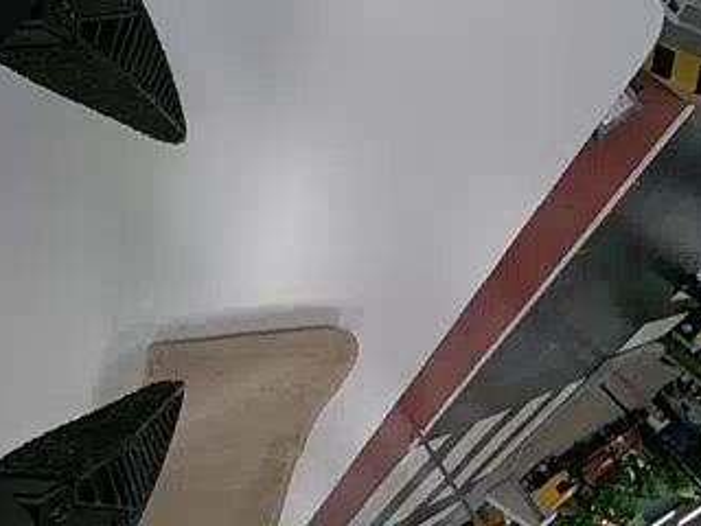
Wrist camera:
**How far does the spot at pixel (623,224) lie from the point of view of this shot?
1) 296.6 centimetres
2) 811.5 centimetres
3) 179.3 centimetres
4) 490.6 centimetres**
1

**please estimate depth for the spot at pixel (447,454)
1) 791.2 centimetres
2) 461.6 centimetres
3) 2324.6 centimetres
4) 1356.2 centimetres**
2

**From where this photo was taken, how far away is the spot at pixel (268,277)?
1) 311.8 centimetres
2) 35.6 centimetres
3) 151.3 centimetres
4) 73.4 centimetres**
2

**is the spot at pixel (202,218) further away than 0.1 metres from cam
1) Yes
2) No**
1

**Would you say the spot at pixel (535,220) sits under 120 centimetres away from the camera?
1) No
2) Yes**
1

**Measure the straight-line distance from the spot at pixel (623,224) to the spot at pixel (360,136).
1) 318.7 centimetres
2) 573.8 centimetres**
1

